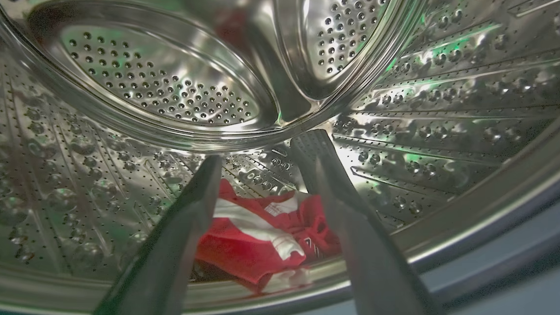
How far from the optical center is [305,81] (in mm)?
399

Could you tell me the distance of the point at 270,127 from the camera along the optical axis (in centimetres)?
43.2

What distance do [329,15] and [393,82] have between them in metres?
0.135

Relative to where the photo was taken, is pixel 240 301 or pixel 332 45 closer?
pixel 240 301

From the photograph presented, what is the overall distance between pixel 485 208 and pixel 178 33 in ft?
1.232

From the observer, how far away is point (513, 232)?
0.134 metres

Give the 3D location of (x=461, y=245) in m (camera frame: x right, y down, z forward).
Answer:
(0.112, 0.055, 0.151)

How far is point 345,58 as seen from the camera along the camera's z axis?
15.06 inches

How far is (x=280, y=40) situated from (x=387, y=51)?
0.542 ft

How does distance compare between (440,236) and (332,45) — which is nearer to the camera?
(440,236)

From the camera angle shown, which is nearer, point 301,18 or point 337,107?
point 301,18

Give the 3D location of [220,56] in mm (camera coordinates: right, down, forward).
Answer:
(-89, -150, 347)

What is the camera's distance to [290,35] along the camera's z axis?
0.346 m

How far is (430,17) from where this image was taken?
31.3 centimetres

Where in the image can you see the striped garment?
(258,238)

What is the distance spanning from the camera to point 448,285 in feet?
0.489

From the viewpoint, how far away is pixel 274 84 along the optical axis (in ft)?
1.293

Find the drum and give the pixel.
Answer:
(450, 99)

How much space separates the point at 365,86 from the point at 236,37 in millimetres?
215
